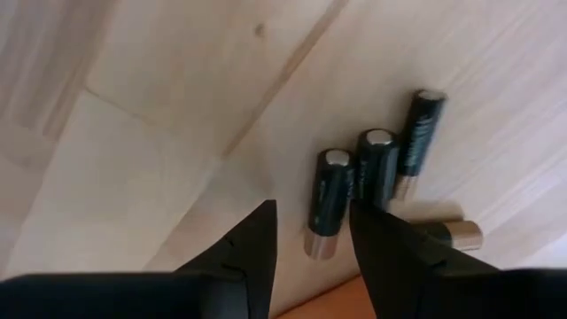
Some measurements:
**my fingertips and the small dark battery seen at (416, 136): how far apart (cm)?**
4.5

